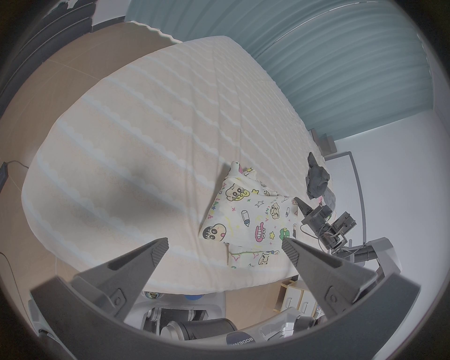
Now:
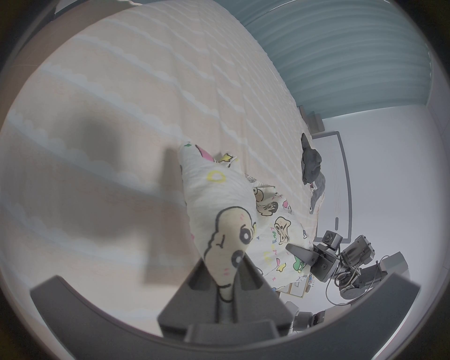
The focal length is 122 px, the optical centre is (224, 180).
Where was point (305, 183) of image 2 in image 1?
[311, 197]
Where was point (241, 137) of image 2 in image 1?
[235, 142]
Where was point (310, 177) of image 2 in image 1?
[315, 191]
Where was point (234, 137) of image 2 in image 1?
[229, 141]
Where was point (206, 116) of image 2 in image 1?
[209, 126]
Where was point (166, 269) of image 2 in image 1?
[166, 206]
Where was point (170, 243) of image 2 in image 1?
[173, 189]
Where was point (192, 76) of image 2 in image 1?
[203, 102]
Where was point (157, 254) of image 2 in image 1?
[164, 193]
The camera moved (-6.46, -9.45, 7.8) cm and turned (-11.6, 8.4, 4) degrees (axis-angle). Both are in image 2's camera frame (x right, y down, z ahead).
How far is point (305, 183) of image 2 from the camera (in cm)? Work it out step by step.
Match in image 1: (311, 197)
Lens distortion: too large to triangulate
Depth ≈ 71.5 cm
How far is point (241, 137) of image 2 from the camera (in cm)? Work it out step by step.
Match in image 1: (235, 142)
Lens distortion: small
Without the rotation = (235, 142) rotated by (11.6, -8.4, -4) degrees = (213, 113)
Shift in x = 213 - 241 = -28 px
Pixels from centre = 213 - 224 = -11 px
Depth = (focal length · move right - pixels from centre · move ahead) / shift = (122 · (-6.46) - (-11) · 7.8) / (-28) = (-788.12 - (-85.8)) / (-28) = -702.32 / (-28) = 25.1 cm
